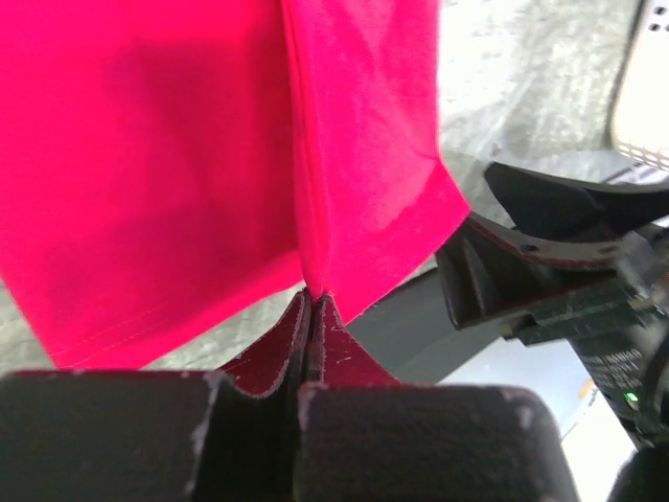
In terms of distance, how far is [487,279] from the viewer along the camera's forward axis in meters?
0.216

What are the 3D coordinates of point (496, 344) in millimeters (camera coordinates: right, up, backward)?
(161, -90, -402)

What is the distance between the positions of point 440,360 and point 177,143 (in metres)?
0.272

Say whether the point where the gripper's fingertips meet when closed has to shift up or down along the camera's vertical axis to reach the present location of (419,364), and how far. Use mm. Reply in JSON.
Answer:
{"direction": "down", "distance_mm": 69}

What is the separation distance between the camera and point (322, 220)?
17.9 cm

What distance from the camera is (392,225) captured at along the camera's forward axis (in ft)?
0.708

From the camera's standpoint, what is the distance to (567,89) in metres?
0.308

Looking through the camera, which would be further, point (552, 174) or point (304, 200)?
point (552, 174)

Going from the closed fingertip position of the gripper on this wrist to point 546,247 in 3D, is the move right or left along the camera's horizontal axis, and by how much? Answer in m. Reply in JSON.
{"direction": "right", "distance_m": 0.101}

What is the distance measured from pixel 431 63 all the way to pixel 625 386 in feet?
0.596

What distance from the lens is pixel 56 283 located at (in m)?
0.141

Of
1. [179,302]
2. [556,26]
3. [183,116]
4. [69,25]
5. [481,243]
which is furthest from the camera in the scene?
[556,26]

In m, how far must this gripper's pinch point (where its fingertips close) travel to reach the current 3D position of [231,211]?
0.056

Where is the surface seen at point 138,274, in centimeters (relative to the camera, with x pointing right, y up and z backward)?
(-7.5, -0.8, -15.7)

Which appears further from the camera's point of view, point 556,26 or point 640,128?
point 640,128

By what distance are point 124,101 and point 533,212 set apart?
0.237m

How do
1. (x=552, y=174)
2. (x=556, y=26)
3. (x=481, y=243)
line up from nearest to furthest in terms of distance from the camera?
1. (x=481, y=243)
2. (x=556, y=26)
3. (x=552, y=174)

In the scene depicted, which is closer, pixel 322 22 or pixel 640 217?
pixel 322 22

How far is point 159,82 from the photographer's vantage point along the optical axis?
0.138 metres

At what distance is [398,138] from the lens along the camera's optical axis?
0.207 metres

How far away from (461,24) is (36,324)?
23.9cm

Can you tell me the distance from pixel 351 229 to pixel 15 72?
137 mm

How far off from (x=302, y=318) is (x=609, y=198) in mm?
199

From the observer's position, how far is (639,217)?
0.215 metres

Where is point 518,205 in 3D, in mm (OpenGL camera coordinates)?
(123, 32, -269)

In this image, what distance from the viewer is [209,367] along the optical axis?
7.98 inches

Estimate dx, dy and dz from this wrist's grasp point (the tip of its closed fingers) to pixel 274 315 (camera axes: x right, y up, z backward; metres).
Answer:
(-0.025, -0.015, -0.066)
